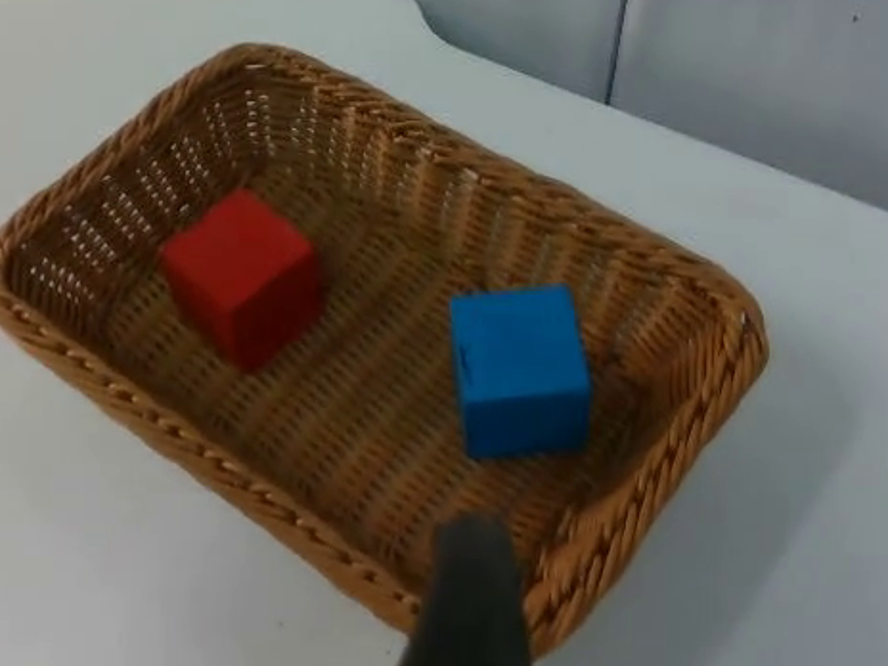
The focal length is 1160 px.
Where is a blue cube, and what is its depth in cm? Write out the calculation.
Pixel: (517, 370)
Opposite edges: (513, 290), (531, 454)
Size in the image = √((531 − 513)² + (454 − 290)²) = 165 px
Real size ≈ 6.9 cm
Distance = focal length × real size ÷ size in the image = 1160 × 6.9 ÷ 165 = 48.5 cm
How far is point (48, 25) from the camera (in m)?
0.681
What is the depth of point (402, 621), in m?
0.405
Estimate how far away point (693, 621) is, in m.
0.457
